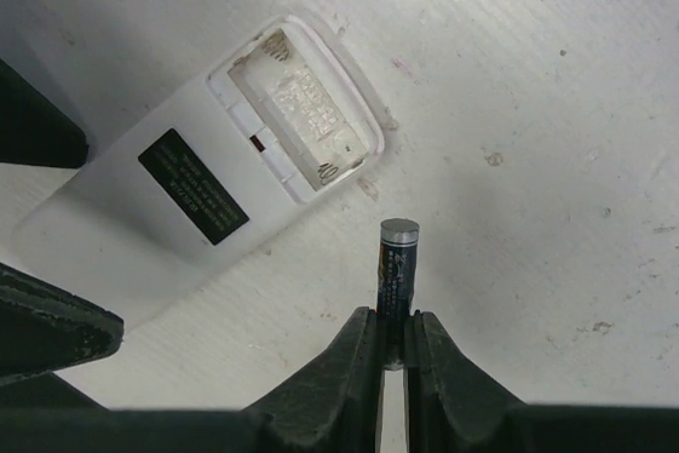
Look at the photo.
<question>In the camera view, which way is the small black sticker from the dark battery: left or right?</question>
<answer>left</answer>
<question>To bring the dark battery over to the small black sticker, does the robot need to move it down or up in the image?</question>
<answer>up</answer>
